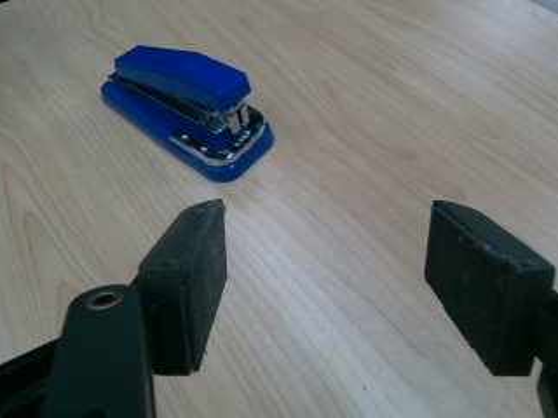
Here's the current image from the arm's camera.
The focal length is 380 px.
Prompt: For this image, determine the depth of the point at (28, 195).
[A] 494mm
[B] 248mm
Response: [B] 248mm

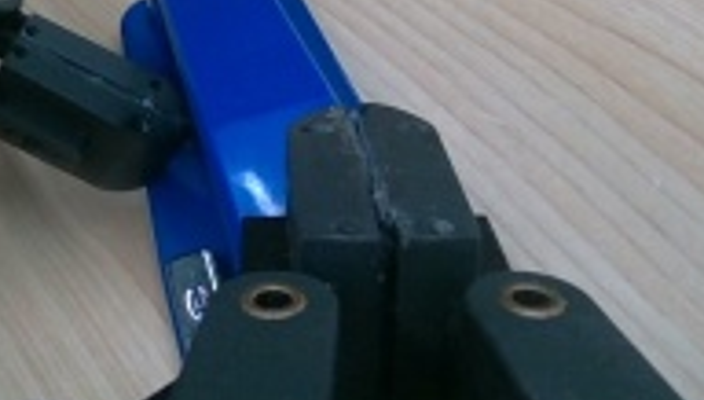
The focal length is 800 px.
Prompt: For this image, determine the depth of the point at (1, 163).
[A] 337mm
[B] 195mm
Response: [B] 195mm

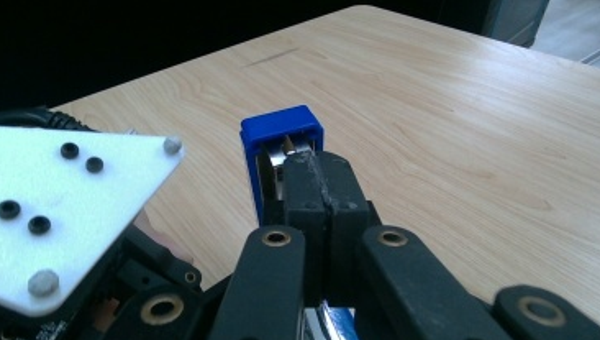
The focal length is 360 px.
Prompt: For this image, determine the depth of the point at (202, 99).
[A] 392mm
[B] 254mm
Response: [A] 392mm

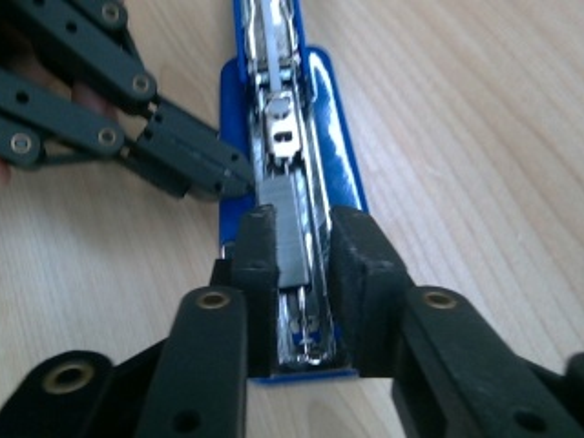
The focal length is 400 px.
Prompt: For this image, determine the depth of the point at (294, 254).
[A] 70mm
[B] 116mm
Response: [B] 116mm

